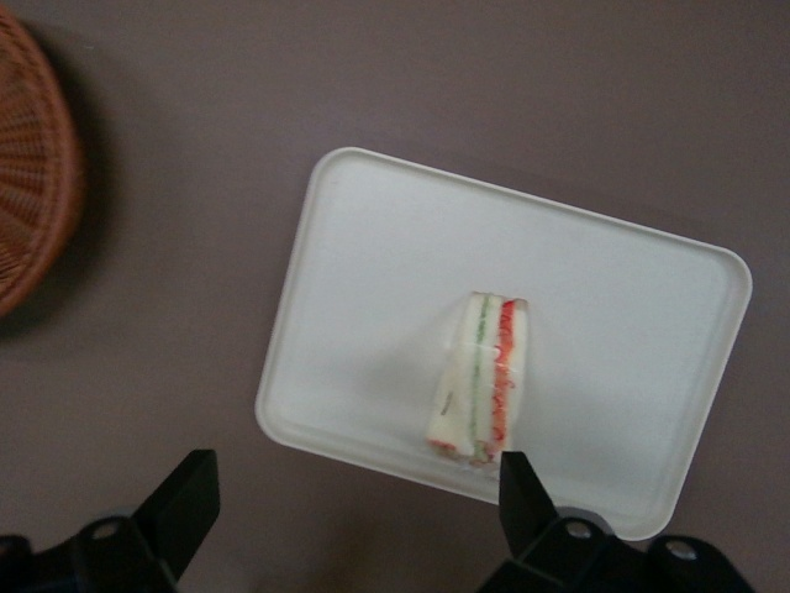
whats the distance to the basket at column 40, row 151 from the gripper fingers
around 418 mm
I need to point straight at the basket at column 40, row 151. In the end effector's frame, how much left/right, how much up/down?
289 mm left / 138 mm up
